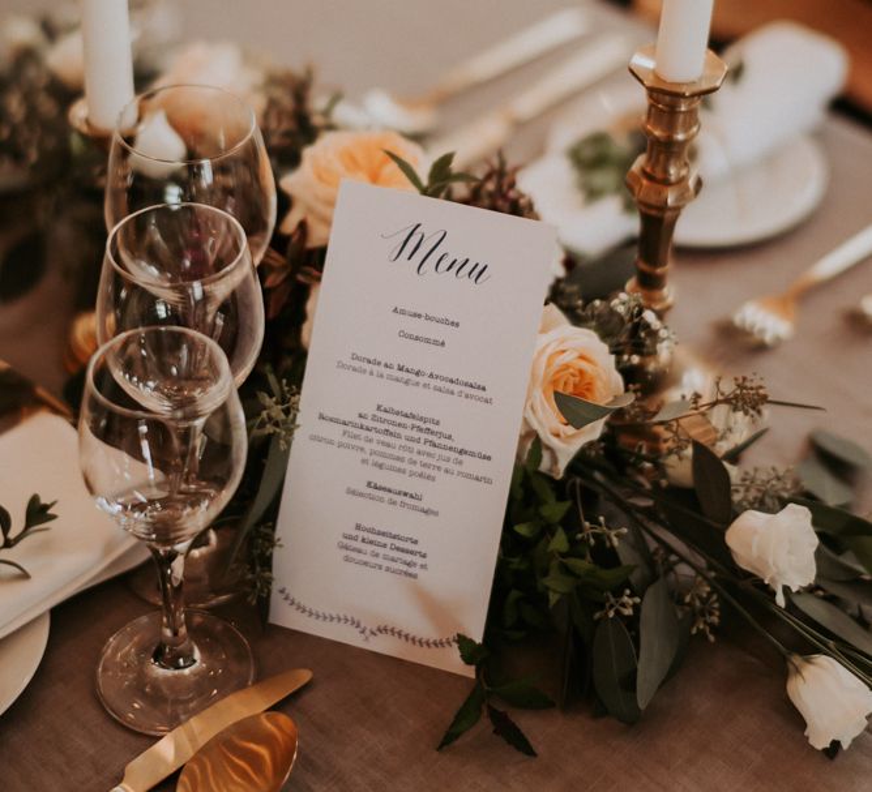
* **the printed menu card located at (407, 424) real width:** 9.8 cm
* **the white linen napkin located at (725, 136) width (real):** 8.5 cm
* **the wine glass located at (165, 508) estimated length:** 17.1 cm
